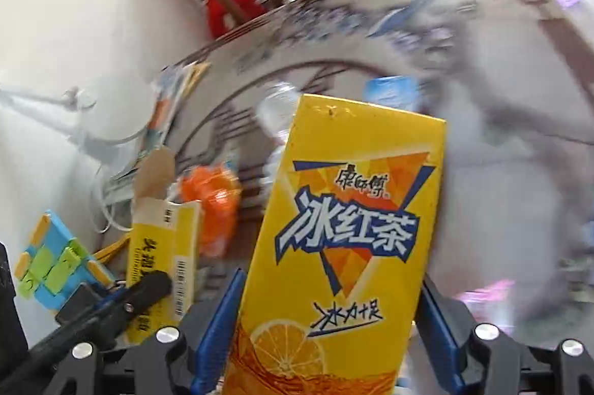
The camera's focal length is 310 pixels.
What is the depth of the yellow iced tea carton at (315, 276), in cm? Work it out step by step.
Physical size ≈ 5.3 cm
Opposite edges: (250, 260), (418, 302)
Apparent size = √((418 − 250)² + (302 − 260)²) = 173 px
Depth = focal length × physical size / apparent size = 310 × 5.3 / 173 = 9.5 cm
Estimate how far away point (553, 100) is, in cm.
25.4
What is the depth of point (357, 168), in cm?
9.8
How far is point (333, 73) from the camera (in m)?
0.407
